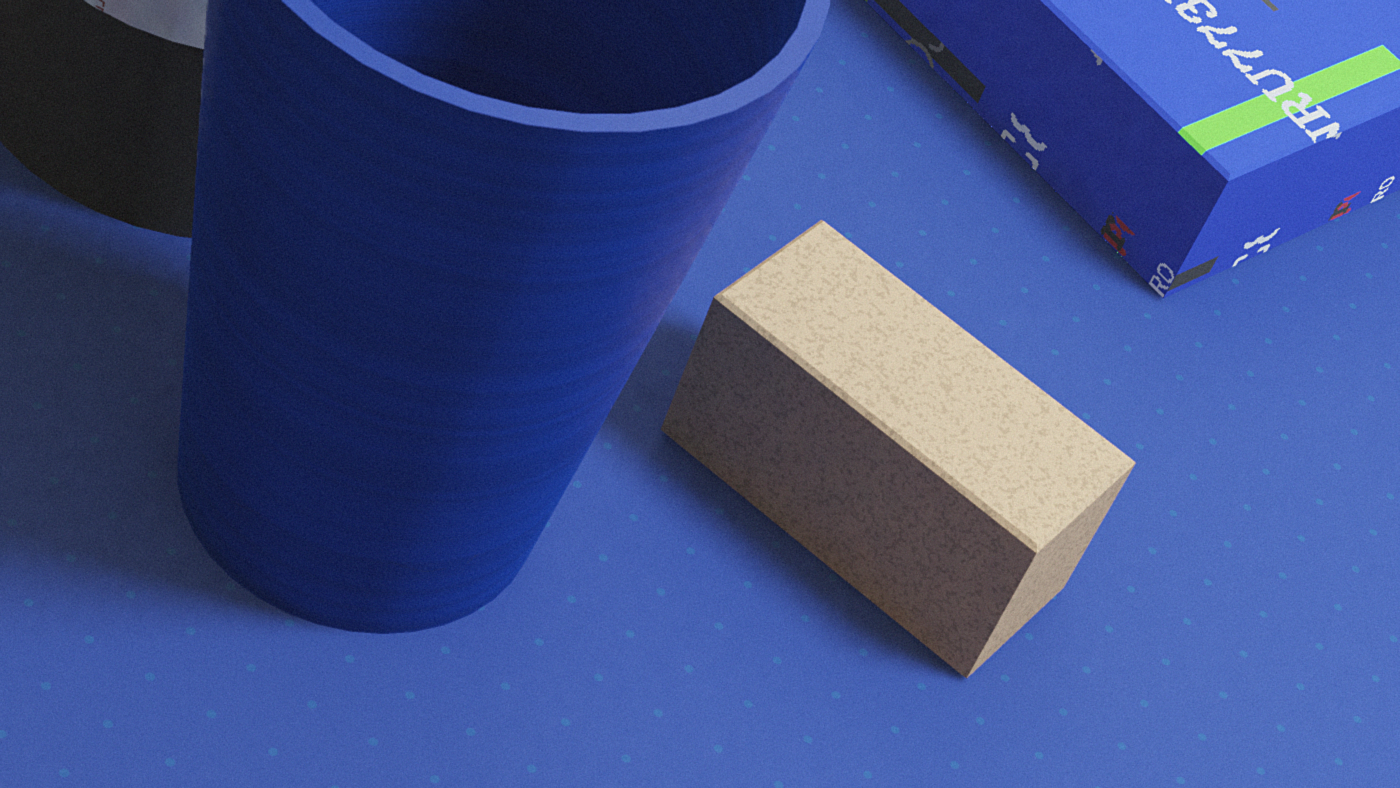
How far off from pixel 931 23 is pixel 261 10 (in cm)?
22.2

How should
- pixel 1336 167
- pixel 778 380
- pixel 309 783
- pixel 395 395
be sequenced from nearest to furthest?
pixel 395 395 → pixel 309 783 → pixel 778 380 → pixel 1336 167

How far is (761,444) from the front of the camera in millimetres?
468

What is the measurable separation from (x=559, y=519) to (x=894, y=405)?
5.5 centimetres

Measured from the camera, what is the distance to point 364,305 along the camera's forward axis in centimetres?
38.0

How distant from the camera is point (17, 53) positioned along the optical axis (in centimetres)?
47.0

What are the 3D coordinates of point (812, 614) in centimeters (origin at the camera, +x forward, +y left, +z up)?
(46.5, -1.7, -3.4)

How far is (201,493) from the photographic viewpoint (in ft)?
1.423

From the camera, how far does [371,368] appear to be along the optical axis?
0.390 m

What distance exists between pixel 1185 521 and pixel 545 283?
0.164 metres

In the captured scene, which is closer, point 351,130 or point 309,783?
point 351,130

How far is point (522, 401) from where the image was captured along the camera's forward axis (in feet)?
1.303

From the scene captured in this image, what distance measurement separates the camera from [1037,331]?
0.522 meters

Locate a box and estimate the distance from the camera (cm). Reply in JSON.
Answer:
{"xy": [893, 445], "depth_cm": 45.0}

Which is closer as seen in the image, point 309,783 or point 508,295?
point 508,295

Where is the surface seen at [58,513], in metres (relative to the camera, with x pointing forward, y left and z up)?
(0.438, 0.093, -0.017)

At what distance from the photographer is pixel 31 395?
451 millimetres

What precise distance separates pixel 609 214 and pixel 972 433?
10.4 cm
